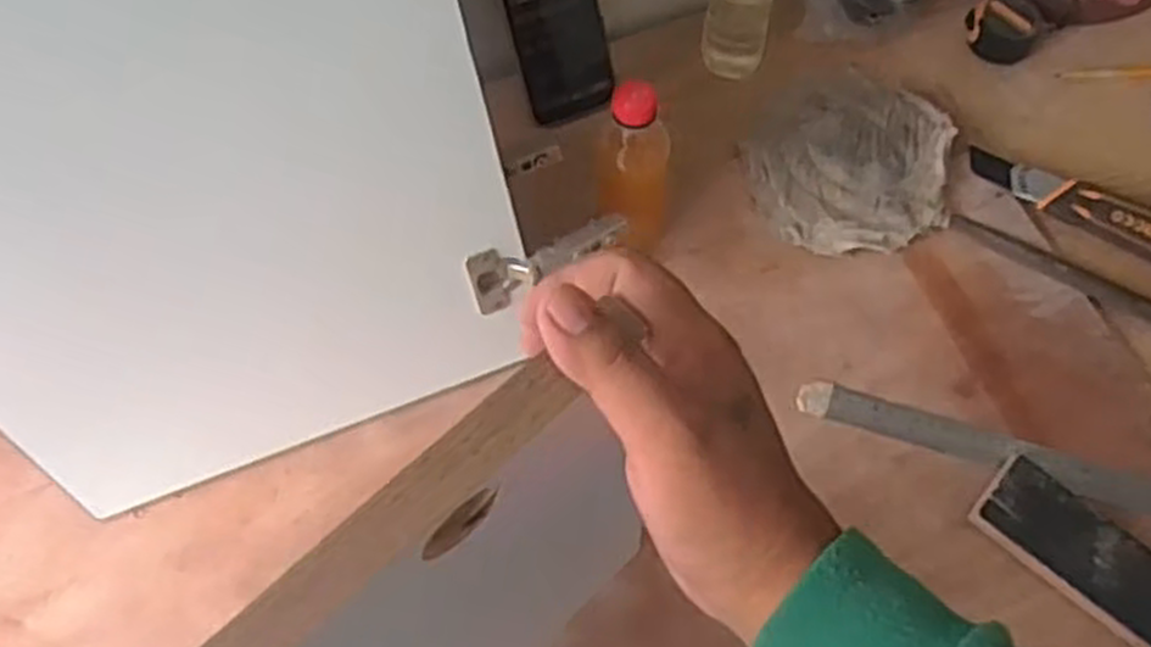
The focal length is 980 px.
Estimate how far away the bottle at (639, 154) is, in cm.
72.2
